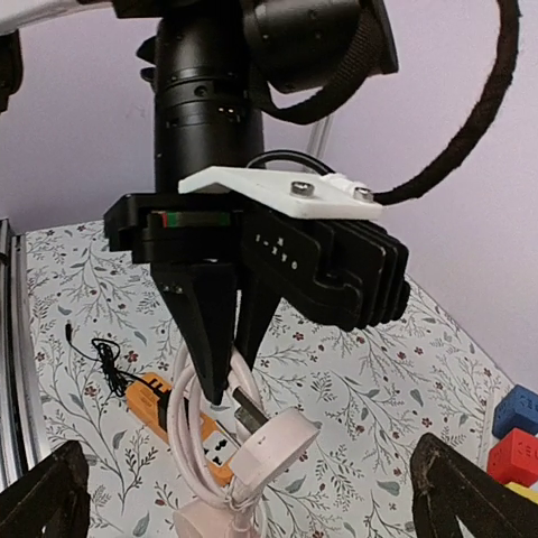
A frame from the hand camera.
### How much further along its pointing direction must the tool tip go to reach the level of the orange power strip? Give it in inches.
9.6 in

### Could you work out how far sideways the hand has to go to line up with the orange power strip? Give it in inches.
left: 4.5 in

